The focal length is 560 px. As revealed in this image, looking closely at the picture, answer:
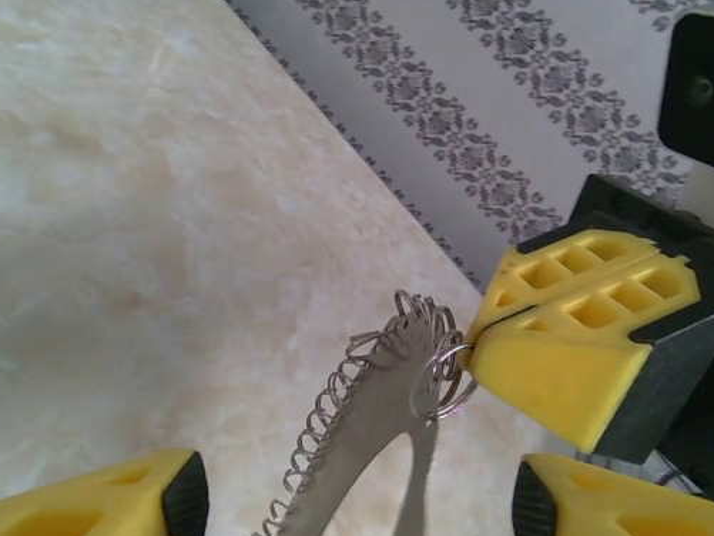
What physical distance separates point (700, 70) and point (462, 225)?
0.581 m

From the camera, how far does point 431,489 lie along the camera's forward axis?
1.341 feet

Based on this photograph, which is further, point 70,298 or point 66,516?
point 70,298

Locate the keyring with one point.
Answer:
[351, 455]

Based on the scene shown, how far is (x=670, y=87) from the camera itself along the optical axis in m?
0.163

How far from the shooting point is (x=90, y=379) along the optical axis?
293 millimetres

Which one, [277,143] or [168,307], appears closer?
[168,307]

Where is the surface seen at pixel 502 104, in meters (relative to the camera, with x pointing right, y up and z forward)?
(0.172, 0.193, 0.663)

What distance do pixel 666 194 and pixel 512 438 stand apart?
32.7 cm

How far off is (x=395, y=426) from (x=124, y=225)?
286 mm

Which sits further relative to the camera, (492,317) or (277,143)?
(277,143)

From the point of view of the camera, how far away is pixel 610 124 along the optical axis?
62.1 cm

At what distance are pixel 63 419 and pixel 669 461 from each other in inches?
10.31

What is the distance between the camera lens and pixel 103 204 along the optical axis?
1.211 feet

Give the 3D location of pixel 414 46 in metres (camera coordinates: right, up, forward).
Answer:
(0.070, 0.270, 0.686)

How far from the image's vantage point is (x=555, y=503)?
76 millimetres

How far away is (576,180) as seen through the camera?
0.654m

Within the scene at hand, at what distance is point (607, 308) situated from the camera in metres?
0.143
